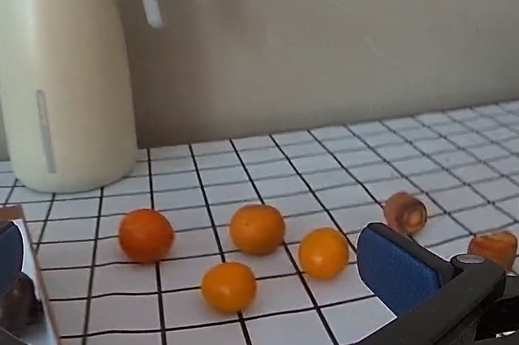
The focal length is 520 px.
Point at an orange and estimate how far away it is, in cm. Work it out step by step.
Position in the image: (254, 225)
Edge pixels: (229, 229), (284, 229)
Apparent span = 284 - 229 = 55 px
Physical span ≈ 3.9 cm
Distance from the camera = focal length · physical span / apparent span = 520 · 3.9 / 55 = 36.9 cm
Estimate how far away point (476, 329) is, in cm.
7.8
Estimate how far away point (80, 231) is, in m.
0.42
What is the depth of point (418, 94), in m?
0.66
